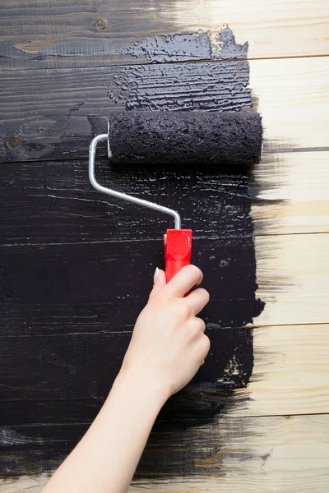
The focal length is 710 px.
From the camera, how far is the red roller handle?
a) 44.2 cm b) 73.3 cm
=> b) 73.3 cm
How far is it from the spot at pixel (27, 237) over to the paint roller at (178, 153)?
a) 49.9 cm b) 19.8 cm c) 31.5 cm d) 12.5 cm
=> b) 19.8 cm
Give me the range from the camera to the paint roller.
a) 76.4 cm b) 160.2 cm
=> a) 76.4 cm
